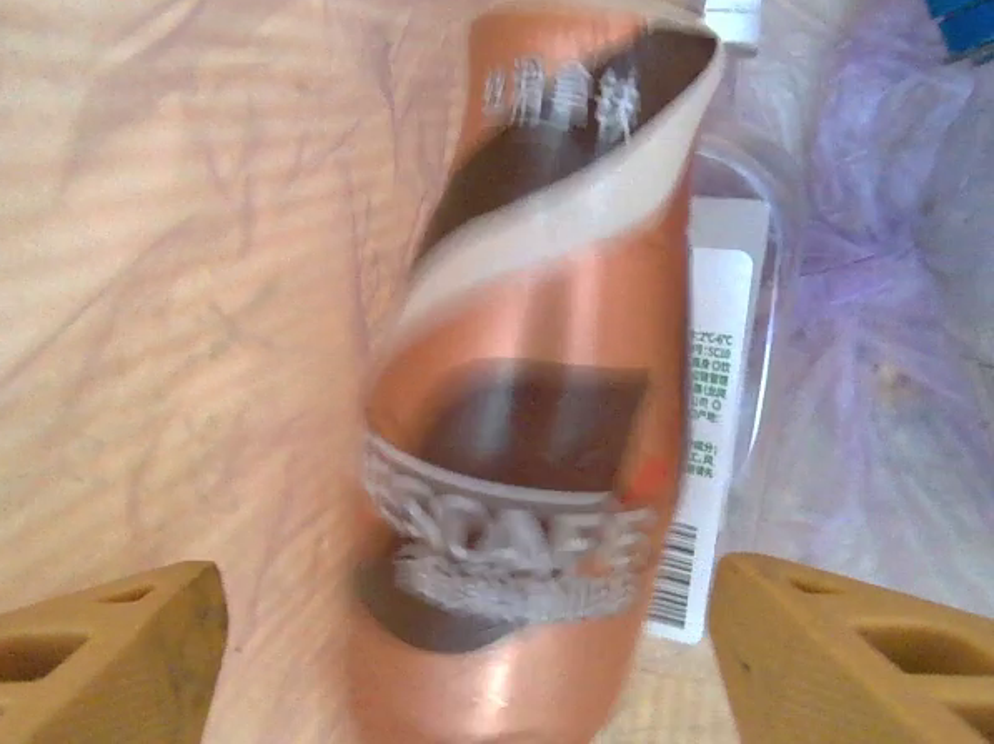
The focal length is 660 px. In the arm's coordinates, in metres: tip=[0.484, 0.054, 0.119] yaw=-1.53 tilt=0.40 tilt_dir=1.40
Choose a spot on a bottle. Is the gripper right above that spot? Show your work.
Bottle: at (525, 403)
Going straight down, the gripper lands at: (468, 587)
Gap right in the picture ≈ 0.006 m
Gap up in the picture ≈ 0.027 m
Picture right, in the arm's axes = (cos(yaw), sin(yaw)) = (cos(-1.53), sin(-1.53)) = (0.041, -0.999)
Picture up, in the arm's axes = (-sin(yaw), cos(yaw)) = (0.999, 0.041)
Move = gap right * picture right + gap up * picture up = 0.006 * (0.041, -0.999) + 0.027 * (0.999, 0.041) = (0.027, -0.005) m
Target = tip + move = (0.484, 0.054) + (0.027, -0.005) = (0.511, 0.049) m
Distance to move = sqrt(0.027^2 + (-0.005)^2) = 0.027 m
Lined up (within 0.02 m)? 0.027 >= 0.02, so no
